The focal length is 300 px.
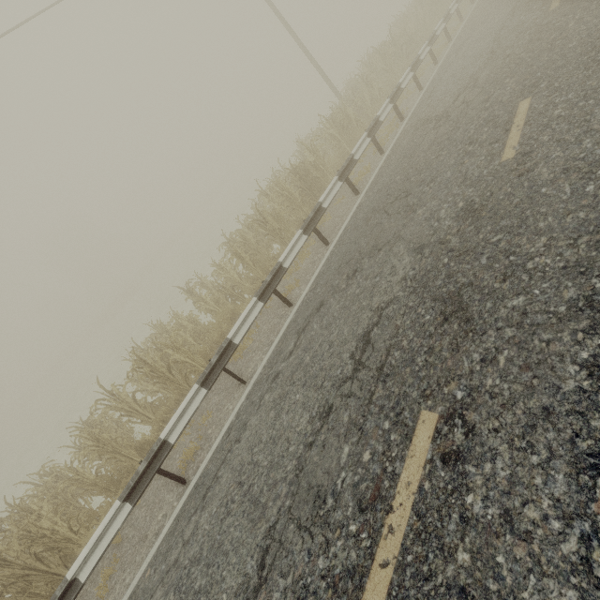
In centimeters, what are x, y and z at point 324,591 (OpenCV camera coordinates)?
(21, 246, 254)

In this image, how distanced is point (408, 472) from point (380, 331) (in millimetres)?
1800

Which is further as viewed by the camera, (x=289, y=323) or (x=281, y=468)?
(x=289, y=323)

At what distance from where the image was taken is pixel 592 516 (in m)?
1.82

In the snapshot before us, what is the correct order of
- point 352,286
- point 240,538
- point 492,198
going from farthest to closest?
1. point 352,286
2. point 492,198
3. point 240,538

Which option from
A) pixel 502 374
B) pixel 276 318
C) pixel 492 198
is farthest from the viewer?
pixel 276 318

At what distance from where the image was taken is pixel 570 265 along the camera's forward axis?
2.88 metres

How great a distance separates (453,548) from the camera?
84.8 inches

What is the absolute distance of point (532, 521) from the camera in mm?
1979

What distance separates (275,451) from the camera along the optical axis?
159 inches

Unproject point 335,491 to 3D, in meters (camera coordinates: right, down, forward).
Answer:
(0.36, 1.95, 3.05)

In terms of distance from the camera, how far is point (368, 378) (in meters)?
3.70

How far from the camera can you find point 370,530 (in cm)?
259

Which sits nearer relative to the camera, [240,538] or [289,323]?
[240,538]

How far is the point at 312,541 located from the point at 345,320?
2853 mm

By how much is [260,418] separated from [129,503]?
94.5 inches

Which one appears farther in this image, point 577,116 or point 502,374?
point 577,116

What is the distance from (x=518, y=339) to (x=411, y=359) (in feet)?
3.45

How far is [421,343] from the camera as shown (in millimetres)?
3482

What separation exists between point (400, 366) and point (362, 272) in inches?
90.9

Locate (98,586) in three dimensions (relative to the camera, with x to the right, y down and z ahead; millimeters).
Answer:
(-3409, 4855, 5086)
